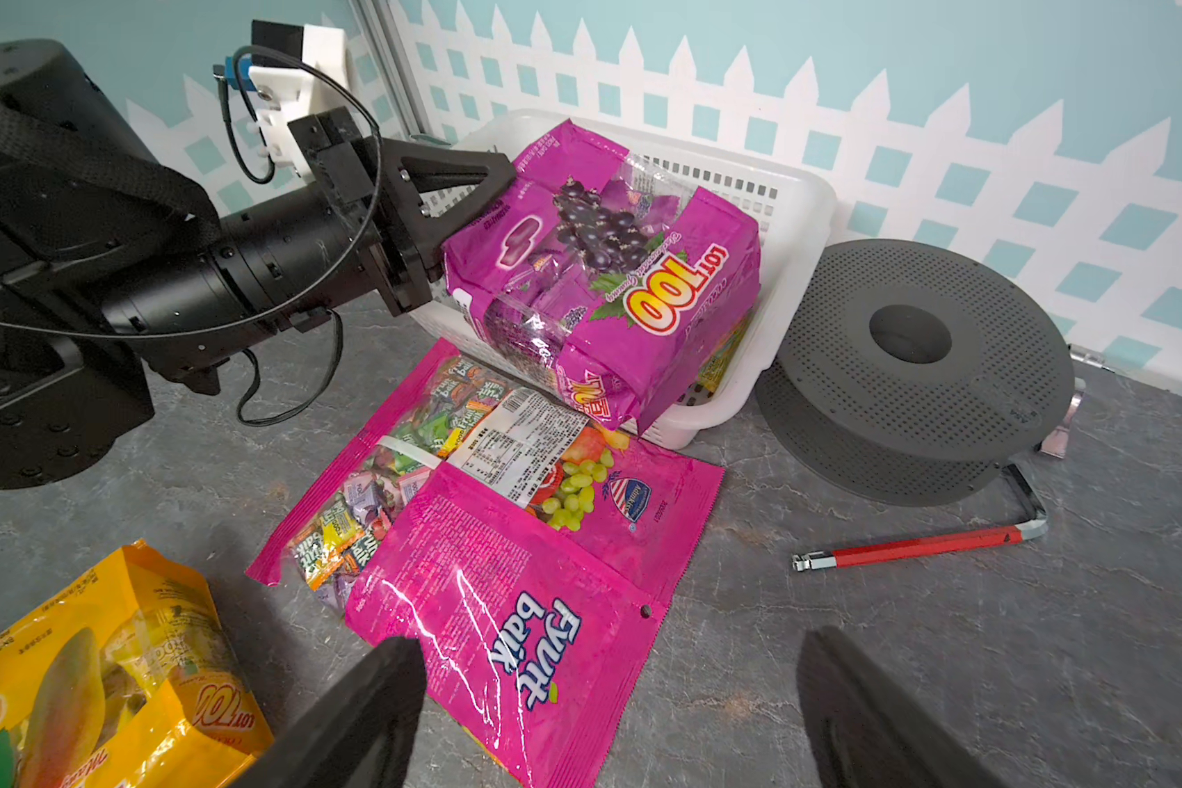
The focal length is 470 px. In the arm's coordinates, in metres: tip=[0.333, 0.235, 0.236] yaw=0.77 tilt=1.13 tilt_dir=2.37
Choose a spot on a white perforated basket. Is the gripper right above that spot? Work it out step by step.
White perforated basket: at (792, 216)
Spot straight below the gripper: (635, 755)
Gap right in the image ~ 0.151 m
Gap up in the image ~ 0.361 m
Image right, in the arm's axes = (cos(yaw), sin(yaw)) = (cos(0.77), sin(0.77)) = (0.718, 0.696)
Image up, in the arm's axes = (-sin(yaw), cos(yaw)) = (-0.696, 0.718)
Move = gap right * image right + gap up * image up = 0.151 * (0.718, 0.696) + 0.361 * (-0.696, 0.718) = (-0.143, 0.364) m
Goal = tip + move = (0.333, 0.235) + (-0.143, 0.364) = (0.190, 0.599) m
Length of the move = sqrt((-0.143)**2 + 0.364**2) = 0.391 m
Lined up (within 0.02 m)? 0.391 >= 0.02, so no
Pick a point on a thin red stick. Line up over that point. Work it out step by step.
Thin red stick: at (920, 545)
Spot straight below the gripper: (635, 755)
Gap right in the image ~ 0.198 m
Gap up in the image ~ 0.109 m
Image right, in the arm's axes = (cos(yaw), sin(yaw)) = (cos(0.77), sin(0.77)) = (0.718, 0.696)
Image up, in the arm's axes = (-sin(yaw), cos(yaw)) = (-0.696, 0.718)
Move = gap right * image right + gap up * image up = 0.198 * (0.718, 0.696) + 0.109 * (-0.696, 0.718) = (0.066, 0.216) m
Goal = tip + move = (0.333, 0.235) + (0.066, 0.216) = (0.399, 0.451) m
Length of the move = sqrt(0.066**2 + 0.216**2) = 0.226 m
Lined up before the move (within 0.02 m)? 0.226 >= 0.02, so no
